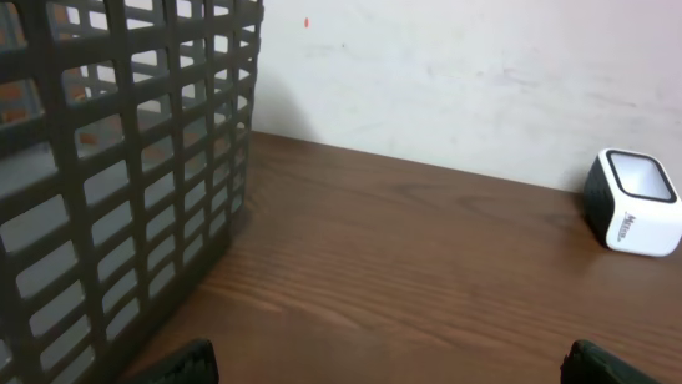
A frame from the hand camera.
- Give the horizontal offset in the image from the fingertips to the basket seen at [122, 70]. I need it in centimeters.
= left by 11.4
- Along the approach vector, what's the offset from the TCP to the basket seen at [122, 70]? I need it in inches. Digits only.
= 4.5
